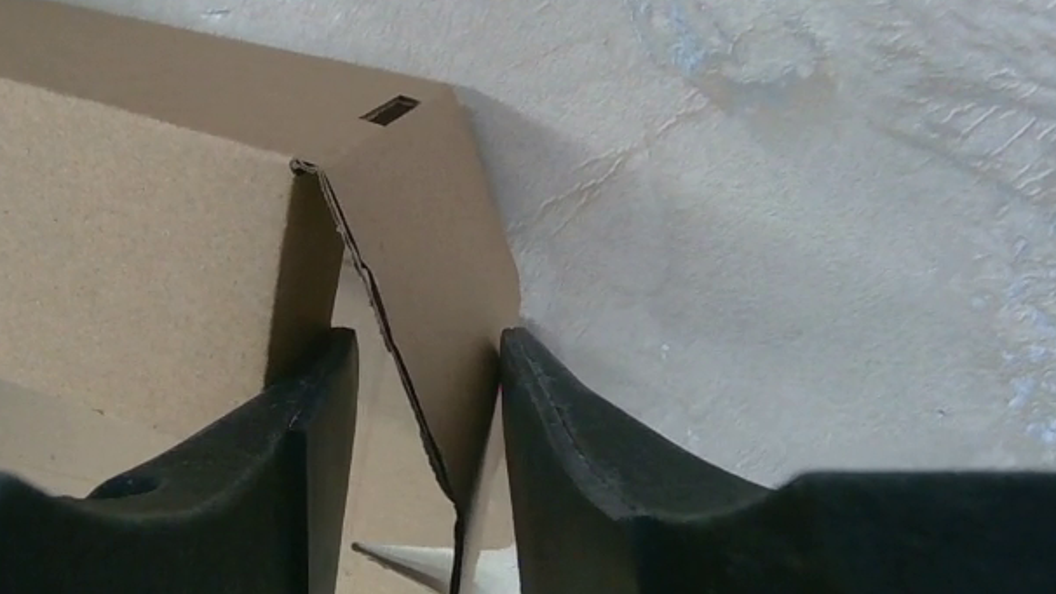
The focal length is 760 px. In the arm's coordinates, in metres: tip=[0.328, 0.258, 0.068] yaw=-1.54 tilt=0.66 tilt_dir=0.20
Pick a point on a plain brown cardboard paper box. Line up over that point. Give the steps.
Plain brown cardboard paper box: pixel (27, 195)
Going straight down, the gripper lands at: (426, 342)
Error right in the picture ≈ -0.060 m
Error up in the picture ≈ 0.033 m
Picture right, in the arm's axes = (cos(yaw), sin(yaw)) = (cos(-1.54), sin(-1.54)) = (0.031, -1.000)
Picture up, in the arm's axes = (-sin(yaw), cos(yaw)) = (1.000, 0.031)
Move = error right × picture right + error up × picture up = -0.060 × (0.031, -1.000) + 0.033 × (1.000, 0.031) = (0.031, 0.061) m
New position = tip + move = (0.328, 0.258) + (0.031, 0.061) = (0.359, 0.319) m
Length of the move = √(0.031² + 0.061²) = 0.068 m
Lined up before moving (within 0.02 m)? 0.068 ≥ 0.02, so no
